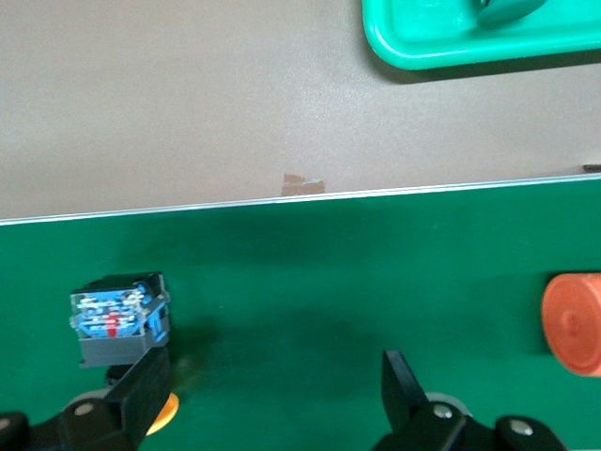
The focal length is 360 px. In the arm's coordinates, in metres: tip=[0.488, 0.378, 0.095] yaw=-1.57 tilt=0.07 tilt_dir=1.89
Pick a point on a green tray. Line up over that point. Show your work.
Green tray: pixel (414, 35)
Where the gripper would land: (286, 330)
Gap right in the image ≈ 0.079 m
Gap up in the image ≈ 0.170 m
Image right, in the arm's axes = (cos(yaw), sin(yaw)) = (cos(-1.57), sin(-1.57)) = (0.001, -1.000)
Image up, in the arm's axes = (-sin(yaw), cos(yaw)) = (1.000, 0.001)
Move = gap right × image right + gap up × image up = 0.079 × (0.001, -1.000) + 0.170 × (1.000, 0.001) = (0.170, -0.079) m
Target = tip + move = (0.488, 0.378) + (0.170, -0.079) = (0.658, 0.299) m
Distance to move = √(0.170² + (-0.079)²) = 0.187 m
Lined up already (within 0.02 m)? 0.187 ≥ 0.02, so no
